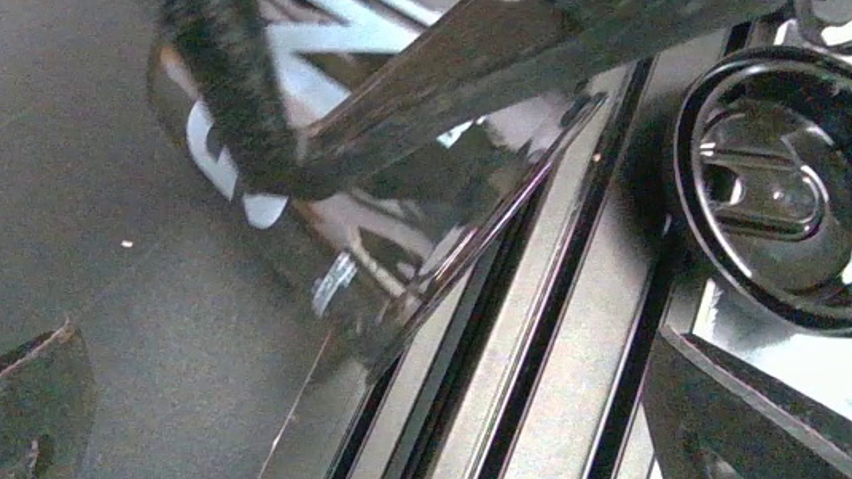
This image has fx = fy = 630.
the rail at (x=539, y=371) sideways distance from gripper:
right by 5 centimetres
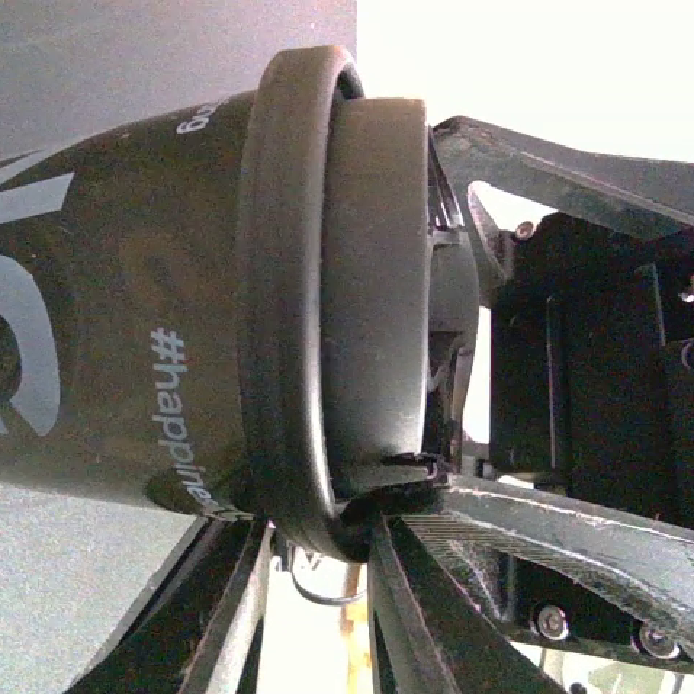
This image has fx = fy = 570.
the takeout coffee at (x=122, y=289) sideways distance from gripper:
left by 3 centimetres
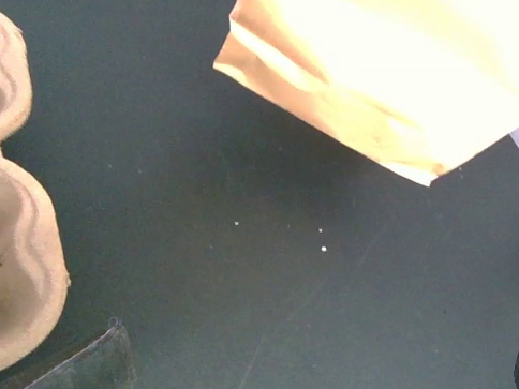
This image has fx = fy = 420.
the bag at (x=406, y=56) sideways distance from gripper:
right by 5 centimetres
